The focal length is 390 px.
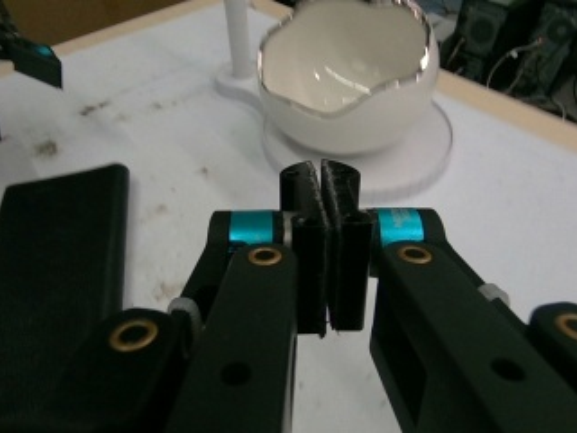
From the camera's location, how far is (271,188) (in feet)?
1.035

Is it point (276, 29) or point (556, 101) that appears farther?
point (556, 101)

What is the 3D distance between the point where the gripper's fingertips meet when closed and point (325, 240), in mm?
23

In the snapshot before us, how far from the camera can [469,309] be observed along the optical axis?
60mm

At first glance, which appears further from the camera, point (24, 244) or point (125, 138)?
point (125, 138)

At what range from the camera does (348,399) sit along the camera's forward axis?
0.208m

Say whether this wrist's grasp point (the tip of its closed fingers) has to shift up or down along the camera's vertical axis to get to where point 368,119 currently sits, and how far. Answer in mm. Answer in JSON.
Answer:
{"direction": "up", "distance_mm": 73}

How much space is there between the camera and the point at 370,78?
1.121 feet

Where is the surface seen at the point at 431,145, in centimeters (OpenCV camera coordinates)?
(11.9, -5.9, 32.6)

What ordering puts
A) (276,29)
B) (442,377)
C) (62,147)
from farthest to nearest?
(62,147) → (276,29) → (442,377)

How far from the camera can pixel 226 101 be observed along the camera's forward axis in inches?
15.81

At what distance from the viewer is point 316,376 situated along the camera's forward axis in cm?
21.7

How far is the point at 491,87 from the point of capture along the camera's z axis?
1456mm

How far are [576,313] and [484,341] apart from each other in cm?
2.1

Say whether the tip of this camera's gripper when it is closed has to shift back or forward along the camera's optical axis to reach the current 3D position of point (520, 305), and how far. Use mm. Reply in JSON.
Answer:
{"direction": "forward", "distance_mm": 128}

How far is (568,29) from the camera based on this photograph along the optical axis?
1.283m

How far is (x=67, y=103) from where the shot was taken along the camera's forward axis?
40.8 cm

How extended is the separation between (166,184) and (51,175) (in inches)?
4.14

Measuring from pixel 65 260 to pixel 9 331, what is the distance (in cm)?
5.1

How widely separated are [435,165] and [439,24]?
5.139 ft

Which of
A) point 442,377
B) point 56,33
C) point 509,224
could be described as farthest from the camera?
point 56,33

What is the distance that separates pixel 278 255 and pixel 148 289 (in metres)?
0.205

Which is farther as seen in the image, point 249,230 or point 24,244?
point 24,244

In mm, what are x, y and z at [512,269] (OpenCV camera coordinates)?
(148, 35, 258)

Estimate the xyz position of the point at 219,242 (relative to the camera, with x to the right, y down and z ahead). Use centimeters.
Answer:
(-1.6, 0.6, 9.2)

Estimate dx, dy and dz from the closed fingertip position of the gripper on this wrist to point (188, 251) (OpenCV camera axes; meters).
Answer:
(-0.079, 0.017, 0.164)

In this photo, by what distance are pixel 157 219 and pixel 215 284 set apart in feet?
0.767
